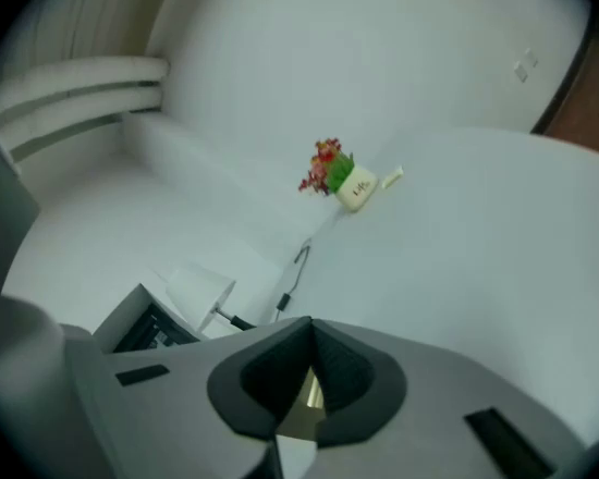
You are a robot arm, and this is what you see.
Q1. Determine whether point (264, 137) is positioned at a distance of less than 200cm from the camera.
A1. yes

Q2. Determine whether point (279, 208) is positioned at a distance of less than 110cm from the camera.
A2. yes

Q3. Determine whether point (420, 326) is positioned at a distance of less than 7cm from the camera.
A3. no

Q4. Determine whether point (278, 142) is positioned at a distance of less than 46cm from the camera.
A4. no

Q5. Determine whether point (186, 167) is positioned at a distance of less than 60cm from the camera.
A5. no

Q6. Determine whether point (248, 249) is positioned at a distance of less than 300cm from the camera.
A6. yes

